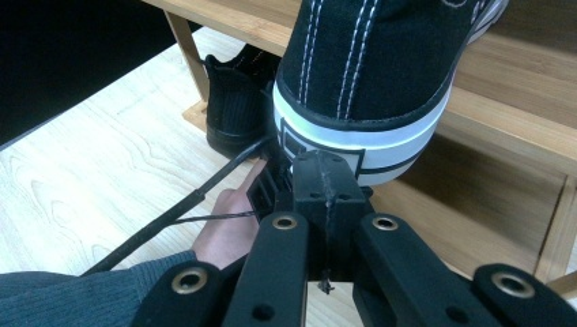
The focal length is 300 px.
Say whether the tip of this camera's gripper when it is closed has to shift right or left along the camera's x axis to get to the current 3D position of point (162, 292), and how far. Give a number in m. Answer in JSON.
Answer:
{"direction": "left", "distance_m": 0.032}

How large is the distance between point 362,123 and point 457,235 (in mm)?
231

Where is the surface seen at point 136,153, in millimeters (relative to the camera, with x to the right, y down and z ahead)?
(-207, -15, 404)

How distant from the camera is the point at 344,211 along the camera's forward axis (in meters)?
0.080

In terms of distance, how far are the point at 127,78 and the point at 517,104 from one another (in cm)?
54.8

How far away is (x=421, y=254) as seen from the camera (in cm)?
6.3

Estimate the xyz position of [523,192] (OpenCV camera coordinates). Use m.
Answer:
(0.255, 0.031, 0.316)

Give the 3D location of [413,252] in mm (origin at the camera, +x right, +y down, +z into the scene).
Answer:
(27, 19, 63)

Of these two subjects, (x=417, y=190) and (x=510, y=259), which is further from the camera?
(x=417, y=190)

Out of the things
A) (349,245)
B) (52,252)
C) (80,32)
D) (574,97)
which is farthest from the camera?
(80,32)

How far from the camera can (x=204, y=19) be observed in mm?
231

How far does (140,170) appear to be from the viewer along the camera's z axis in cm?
38.5

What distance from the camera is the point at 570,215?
294 millimetres

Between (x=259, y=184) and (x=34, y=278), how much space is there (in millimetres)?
174

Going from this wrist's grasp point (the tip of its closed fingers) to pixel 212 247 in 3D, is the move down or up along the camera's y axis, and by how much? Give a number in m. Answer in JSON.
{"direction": "down", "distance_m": 0.060}

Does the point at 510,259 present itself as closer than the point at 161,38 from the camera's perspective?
Yes

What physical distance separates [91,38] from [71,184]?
0.286 metres

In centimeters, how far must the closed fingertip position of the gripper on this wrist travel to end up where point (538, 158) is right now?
11.0

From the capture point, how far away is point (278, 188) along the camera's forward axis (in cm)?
22.8

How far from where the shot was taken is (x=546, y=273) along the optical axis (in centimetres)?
26.5

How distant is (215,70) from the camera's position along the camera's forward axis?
288mm

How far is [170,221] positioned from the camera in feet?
0.763

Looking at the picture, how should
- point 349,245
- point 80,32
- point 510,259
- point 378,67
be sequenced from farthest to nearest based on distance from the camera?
1. point 80,32
2. point 510,259
3. point 378,67
4. point 349,245

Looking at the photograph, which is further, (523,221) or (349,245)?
(523,221)

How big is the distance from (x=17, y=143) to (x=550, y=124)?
1.970 feet

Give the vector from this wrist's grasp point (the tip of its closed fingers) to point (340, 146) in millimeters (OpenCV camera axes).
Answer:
(15, -16, 18)

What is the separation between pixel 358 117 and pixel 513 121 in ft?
0.253
